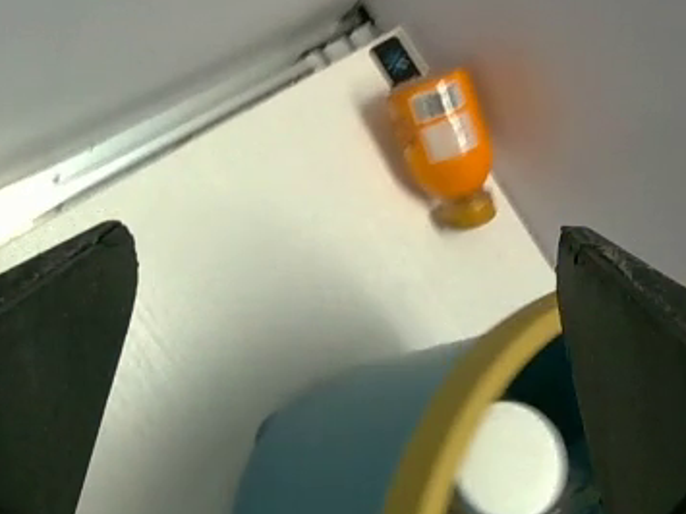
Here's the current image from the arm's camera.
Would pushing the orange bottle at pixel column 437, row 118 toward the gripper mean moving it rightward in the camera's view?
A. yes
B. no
B.
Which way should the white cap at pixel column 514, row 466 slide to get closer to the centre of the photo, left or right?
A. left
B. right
A.
